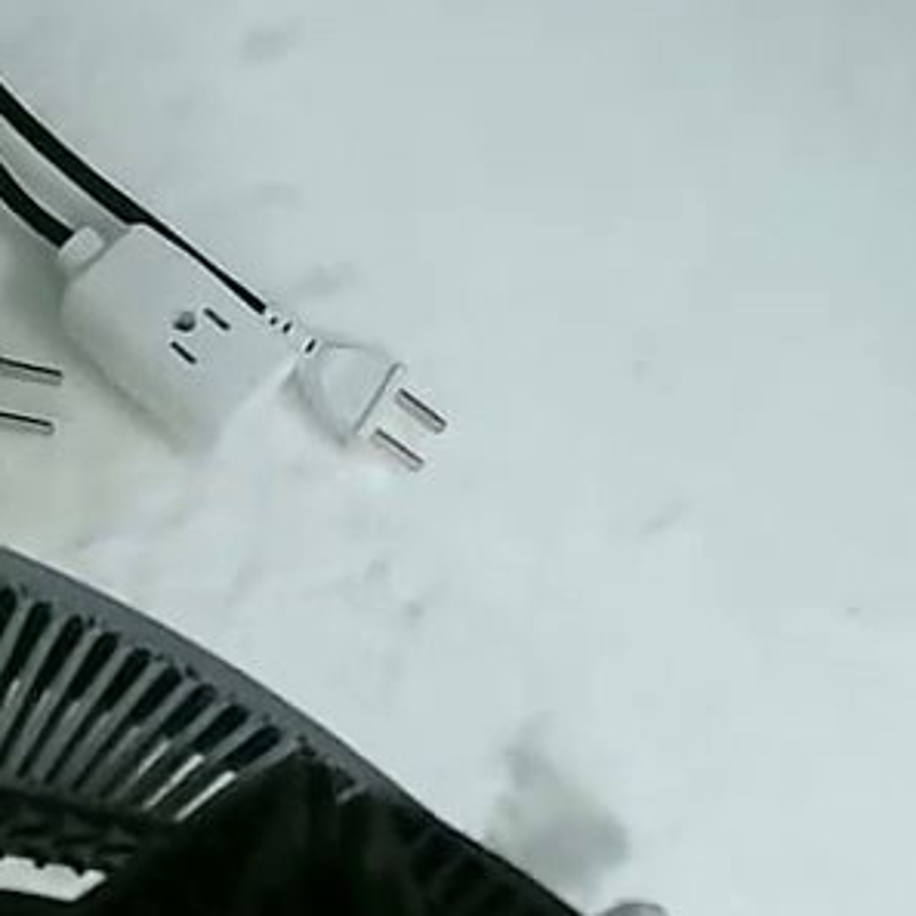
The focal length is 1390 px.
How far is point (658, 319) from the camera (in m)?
0.323
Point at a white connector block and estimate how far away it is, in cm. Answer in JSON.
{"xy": [149, 316], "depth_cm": 28.5}
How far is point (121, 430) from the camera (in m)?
0.282
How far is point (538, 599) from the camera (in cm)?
30.8
